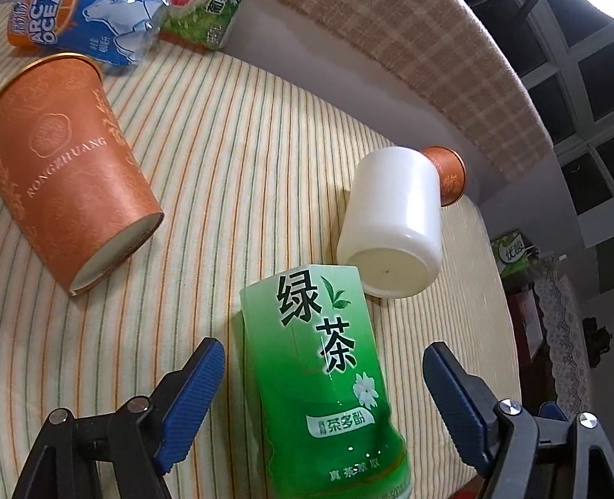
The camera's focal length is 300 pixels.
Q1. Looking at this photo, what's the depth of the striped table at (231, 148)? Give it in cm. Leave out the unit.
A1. 19.9

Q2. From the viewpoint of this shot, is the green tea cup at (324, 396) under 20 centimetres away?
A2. Yes.

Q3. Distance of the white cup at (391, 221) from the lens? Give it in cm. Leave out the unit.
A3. 17.2

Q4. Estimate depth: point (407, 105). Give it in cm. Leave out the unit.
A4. 36.0

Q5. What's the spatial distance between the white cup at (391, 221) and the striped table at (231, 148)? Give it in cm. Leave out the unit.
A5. 11.8

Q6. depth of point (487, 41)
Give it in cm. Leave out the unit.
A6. 25.2

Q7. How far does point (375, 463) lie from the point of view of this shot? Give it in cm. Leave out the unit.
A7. 9.4

